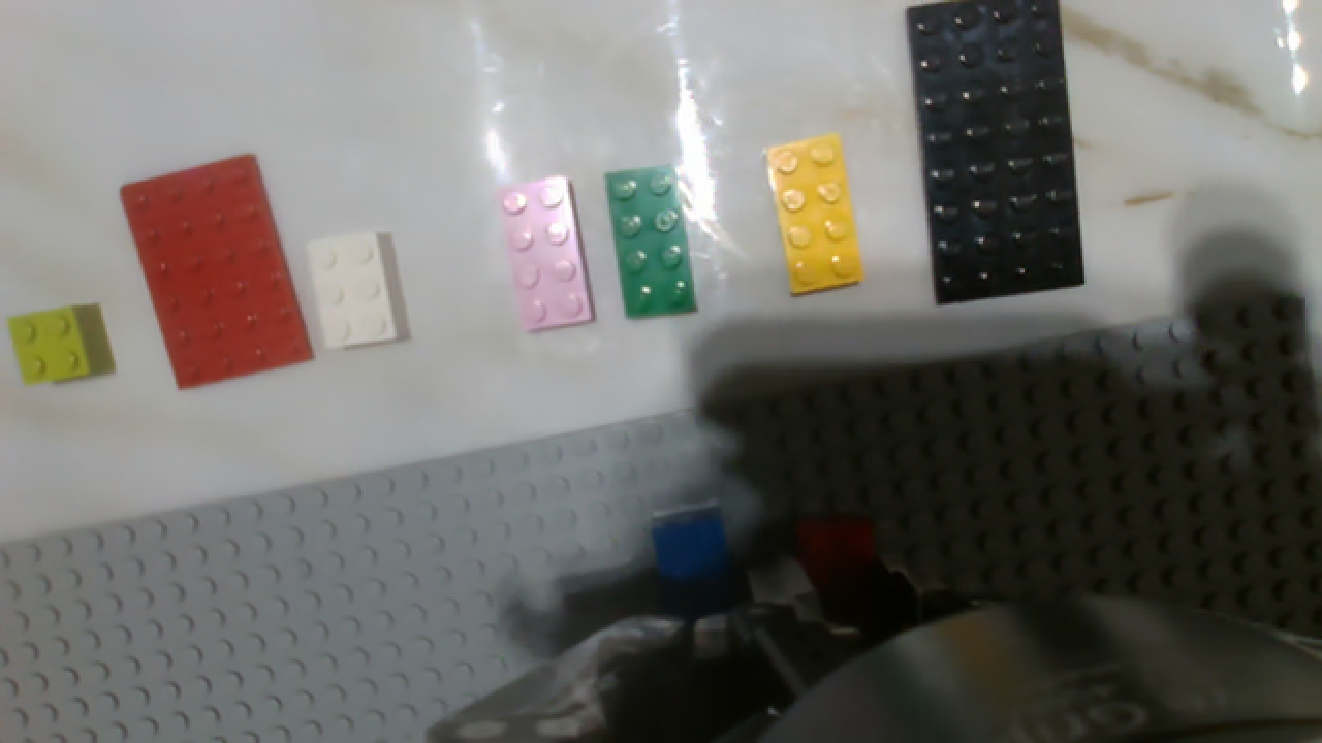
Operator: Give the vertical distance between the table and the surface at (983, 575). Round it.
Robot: ~0 cm
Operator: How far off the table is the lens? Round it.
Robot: ~21 cm
